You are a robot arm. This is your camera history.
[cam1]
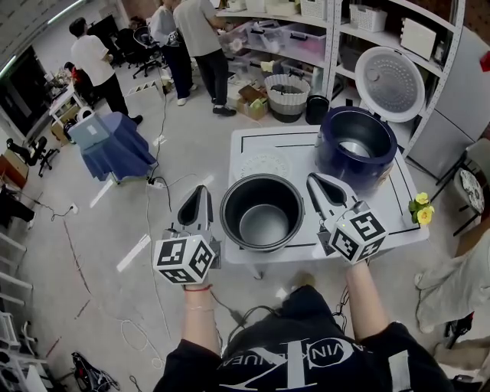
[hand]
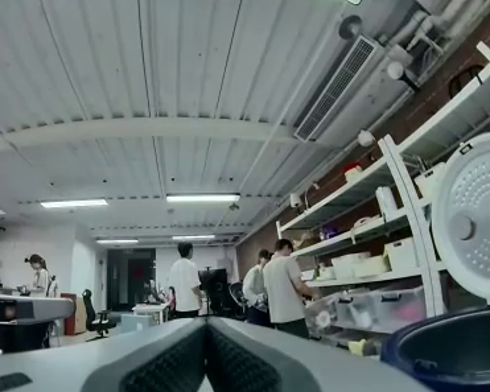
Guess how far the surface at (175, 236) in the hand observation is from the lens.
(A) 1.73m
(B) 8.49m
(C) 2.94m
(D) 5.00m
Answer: D
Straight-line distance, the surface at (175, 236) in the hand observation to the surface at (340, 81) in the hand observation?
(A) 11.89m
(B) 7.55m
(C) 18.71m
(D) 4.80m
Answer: D
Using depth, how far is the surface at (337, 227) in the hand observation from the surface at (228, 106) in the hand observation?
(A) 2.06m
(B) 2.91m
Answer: A
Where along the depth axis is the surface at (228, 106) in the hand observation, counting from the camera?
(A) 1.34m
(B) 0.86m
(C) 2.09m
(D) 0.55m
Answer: C
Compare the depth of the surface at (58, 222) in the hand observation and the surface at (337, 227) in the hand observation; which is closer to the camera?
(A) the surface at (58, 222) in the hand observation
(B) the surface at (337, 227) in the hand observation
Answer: B
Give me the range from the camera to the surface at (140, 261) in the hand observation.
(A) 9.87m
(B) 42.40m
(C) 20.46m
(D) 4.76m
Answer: D
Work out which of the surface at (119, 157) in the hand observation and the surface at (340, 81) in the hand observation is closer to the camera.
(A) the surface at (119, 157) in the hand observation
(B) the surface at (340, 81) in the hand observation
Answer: B
